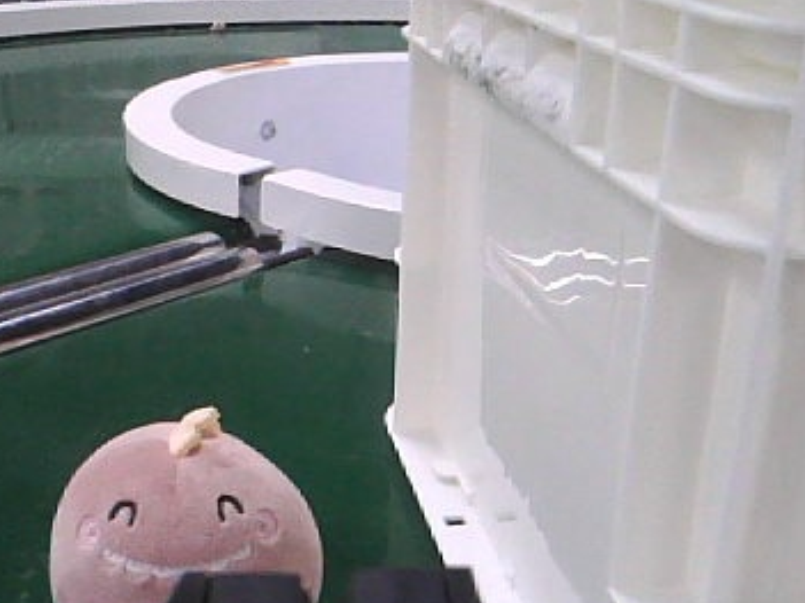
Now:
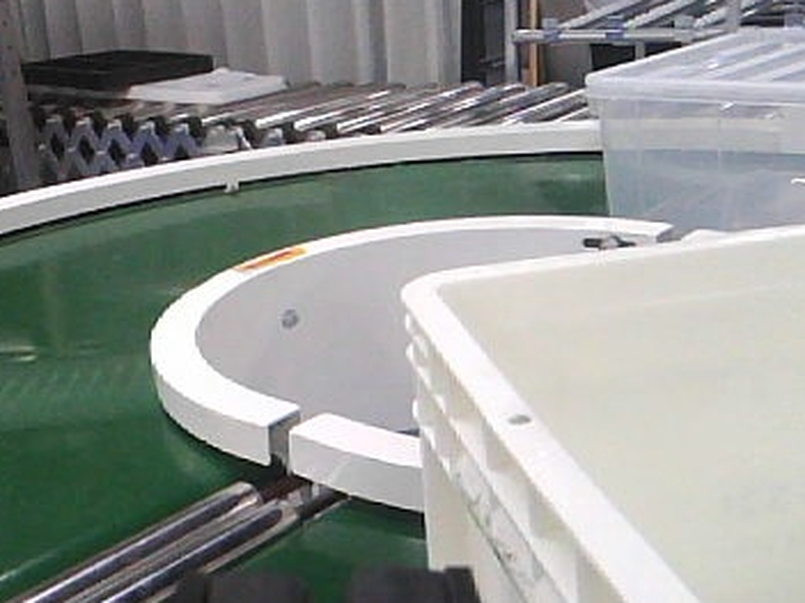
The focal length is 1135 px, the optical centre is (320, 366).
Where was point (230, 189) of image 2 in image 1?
[216, 27]
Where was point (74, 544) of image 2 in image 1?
[30, 262]
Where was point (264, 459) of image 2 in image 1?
[233, 212]
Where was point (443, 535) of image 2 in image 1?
[420, 158]
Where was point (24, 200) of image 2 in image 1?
[1, 10]
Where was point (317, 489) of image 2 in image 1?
[284, 240]
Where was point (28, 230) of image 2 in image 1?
[2, 40]
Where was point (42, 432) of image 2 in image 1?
[4, 181]
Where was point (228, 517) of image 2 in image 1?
[192, 259]
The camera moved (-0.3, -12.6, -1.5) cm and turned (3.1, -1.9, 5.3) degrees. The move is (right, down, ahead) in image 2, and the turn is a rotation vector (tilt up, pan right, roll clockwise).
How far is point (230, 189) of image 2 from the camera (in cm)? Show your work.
Same point in image 1: (216, 27)
Lens distortion: small
Without the rotation = (216, 27) rotated by (-3.1, 1.9, -5.3) degrees = (228, 103)
Parallax in y = 103 - 189 = -86 px
Pixels from centre = 103 - 366 = -263 px
Depth = (focal length * move down - pixels from centre * move ahead) / parallax = (1135 * (-12.6) - (-263) * (-1.5)) / (-86) = (-14301 - 394.5) / (-86) = -14695.5 / (-86) = 170.9 cm
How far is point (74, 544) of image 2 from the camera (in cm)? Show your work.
Same point in image 1: (30, 262)
Lens distortion: small
Without the rotation = (30, 262) rotated by (-3.1, 1.9, -5.3) degrees = (65, 349)
Parallax in y = 349 - 544 = -195 px
Pixels from centre = 349 - 366 = -17 px
Depth = (focal length * move down - pixels from centre * move ahead) / parallax = (1135 * (-12.6) - (-17) * (-1.5)) / (-195) = (-14301 - 25.5) / (-195) = -14326.5 / (-195) = 73.5 cm
